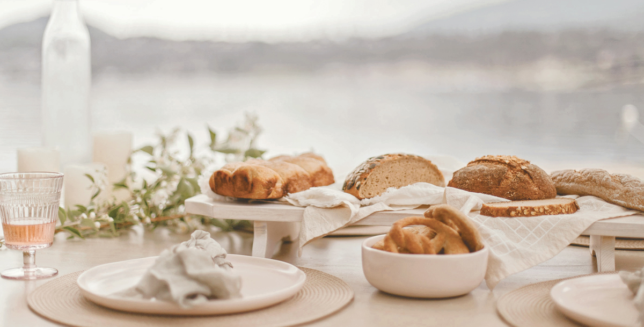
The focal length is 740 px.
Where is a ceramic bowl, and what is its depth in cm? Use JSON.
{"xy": [422, 271], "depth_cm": 91.0}
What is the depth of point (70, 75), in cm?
149.6
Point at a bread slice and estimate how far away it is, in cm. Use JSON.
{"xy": [531, 208], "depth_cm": 105.0}
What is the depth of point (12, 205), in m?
1.015
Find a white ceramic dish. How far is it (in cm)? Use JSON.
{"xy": [250, 269], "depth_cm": 99.7}
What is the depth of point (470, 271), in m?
0.920
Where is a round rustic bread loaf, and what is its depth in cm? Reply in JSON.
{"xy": [504, 179], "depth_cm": 112.2}
